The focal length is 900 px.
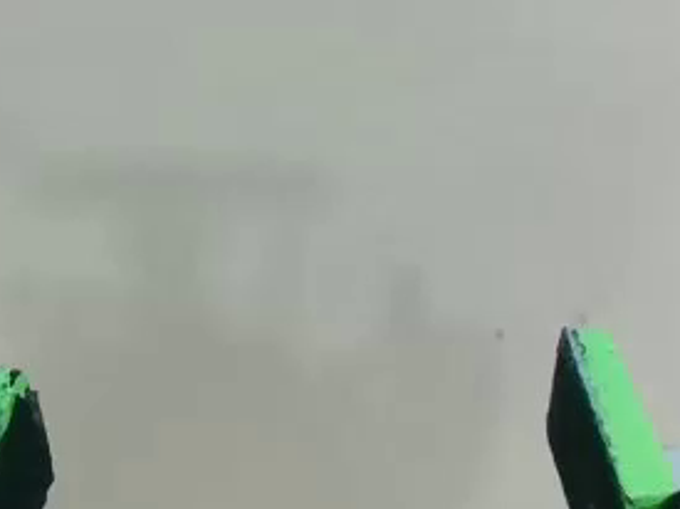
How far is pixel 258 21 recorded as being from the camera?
0.269m

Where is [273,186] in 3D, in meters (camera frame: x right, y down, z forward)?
(-0.020, -0.020, 0.266)

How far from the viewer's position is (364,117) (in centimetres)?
27.2

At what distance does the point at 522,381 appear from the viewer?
27.4cm

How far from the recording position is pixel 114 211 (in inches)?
10.19

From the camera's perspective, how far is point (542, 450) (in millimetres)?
274

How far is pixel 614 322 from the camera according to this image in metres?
0.279

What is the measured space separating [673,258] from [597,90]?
0.060m

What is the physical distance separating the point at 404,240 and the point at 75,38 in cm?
11.8

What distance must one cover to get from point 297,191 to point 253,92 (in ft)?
0.107

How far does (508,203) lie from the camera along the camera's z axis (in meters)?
0.277

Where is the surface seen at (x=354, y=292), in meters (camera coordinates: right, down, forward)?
(0.005, 0.011, 0.268)

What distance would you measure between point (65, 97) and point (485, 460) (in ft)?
0.554

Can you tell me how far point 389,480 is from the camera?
10.48 inches

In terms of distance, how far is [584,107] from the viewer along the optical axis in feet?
0.927

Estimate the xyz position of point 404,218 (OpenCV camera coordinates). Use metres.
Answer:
(0.020, -0.011, 0.271)

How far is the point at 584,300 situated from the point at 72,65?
0.572ft
